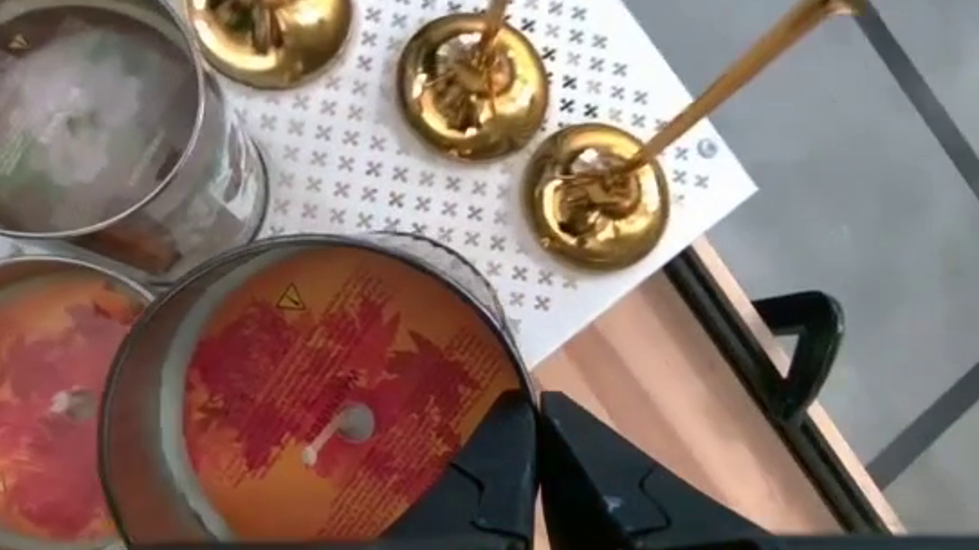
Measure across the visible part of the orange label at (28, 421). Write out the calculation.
Actual size ≈ 6.3 cm
Endpoints: (15, 531), (47, 281)
Apparent size = √((47 − 15)² + (531 − 281)²) = 252 px
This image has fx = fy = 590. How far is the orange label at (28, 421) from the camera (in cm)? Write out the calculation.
Distance = focal length × actual size / apparent size = 590 × 6.3 / 252 = 14.8 cm
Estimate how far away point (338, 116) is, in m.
0.244
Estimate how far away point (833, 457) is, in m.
0.408
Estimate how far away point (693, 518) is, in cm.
6.1
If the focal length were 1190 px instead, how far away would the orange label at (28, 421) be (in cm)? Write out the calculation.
Distance = focal length × actual size / apparent size = 1190 × 6.3 / 252 = 29.8 cm
